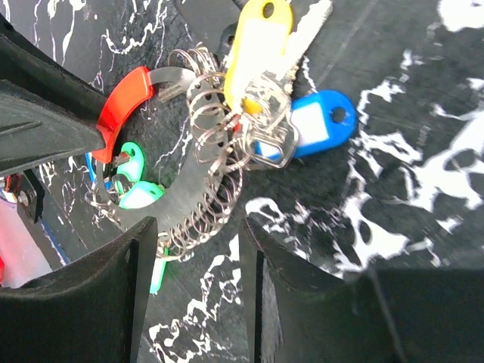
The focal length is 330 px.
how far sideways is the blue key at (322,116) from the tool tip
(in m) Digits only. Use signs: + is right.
+0.050

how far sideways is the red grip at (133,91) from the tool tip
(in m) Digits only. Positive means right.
-0.037

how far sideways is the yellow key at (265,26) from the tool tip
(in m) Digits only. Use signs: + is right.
+0.029

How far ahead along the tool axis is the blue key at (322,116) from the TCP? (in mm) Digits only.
17

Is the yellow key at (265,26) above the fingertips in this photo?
Yes

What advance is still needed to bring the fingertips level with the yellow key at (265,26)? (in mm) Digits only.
48

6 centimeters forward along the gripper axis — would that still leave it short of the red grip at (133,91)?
Yes

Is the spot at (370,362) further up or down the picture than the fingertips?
Down

